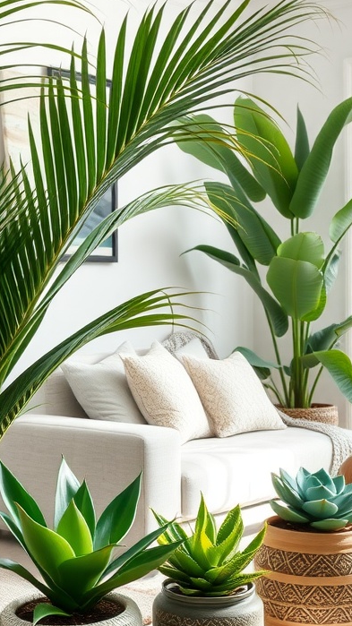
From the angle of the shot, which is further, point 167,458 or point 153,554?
point 167,458

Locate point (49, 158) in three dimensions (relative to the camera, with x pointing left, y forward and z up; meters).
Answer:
(0.22, 1.62, 0.28)

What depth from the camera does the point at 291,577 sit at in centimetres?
199

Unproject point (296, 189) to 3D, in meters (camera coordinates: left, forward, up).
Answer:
(-0.62, 4.73, 0.64)

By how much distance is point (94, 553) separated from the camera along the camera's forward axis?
5.42 feet

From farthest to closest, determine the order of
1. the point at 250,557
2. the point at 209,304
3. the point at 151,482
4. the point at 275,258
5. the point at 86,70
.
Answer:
the point at 209,304
the point at 275,258
the point at 151,482
the point at 250,557
the point at 86,70

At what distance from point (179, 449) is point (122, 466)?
0.24m

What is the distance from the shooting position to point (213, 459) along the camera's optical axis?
11.4ft

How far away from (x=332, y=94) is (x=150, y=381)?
7.95 ft

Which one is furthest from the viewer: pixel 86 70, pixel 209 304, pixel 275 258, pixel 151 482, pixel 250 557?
pixel 209 304

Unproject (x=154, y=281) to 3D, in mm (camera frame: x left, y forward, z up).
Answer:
(117, 4947, 170)

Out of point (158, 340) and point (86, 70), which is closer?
point (86, 70)

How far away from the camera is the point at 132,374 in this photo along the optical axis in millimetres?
3748

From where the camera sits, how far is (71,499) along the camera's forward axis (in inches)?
73.9

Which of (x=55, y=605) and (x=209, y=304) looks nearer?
(x=55, y=605)

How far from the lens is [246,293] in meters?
5.60

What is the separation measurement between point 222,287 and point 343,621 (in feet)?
11.5

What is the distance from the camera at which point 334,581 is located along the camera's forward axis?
1961 mm

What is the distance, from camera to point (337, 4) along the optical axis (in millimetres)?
5226

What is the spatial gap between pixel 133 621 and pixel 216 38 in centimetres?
110

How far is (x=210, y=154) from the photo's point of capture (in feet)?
15.8

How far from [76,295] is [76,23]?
1311 millimetres

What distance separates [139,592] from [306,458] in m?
1.24
